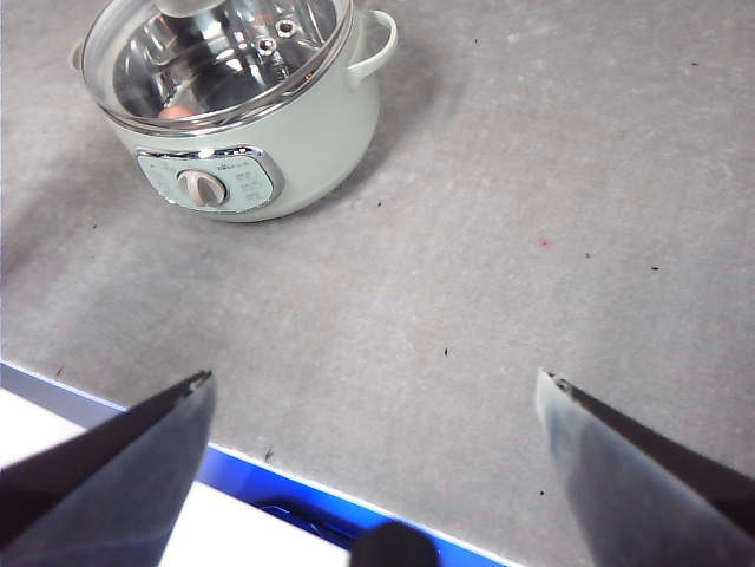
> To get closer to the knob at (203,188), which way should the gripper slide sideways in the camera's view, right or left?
left
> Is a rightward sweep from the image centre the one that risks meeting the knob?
no
